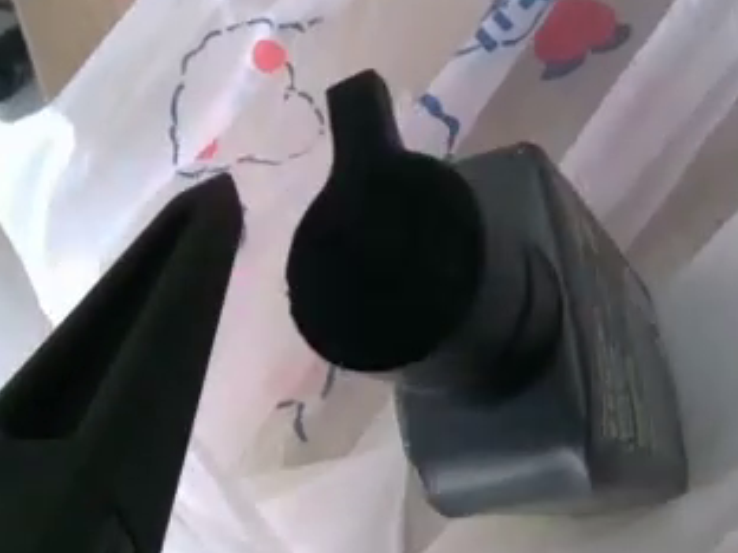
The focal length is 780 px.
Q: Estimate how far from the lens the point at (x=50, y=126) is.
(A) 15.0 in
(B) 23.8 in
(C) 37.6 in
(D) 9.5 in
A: D
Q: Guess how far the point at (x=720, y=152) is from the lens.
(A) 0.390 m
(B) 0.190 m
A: B
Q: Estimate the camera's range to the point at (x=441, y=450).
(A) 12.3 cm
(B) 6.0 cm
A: A
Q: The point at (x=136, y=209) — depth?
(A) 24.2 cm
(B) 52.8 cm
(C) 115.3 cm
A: A
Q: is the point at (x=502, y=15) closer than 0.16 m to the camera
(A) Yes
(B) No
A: B
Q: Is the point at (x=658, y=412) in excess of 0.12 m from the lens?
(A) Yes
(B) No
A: A
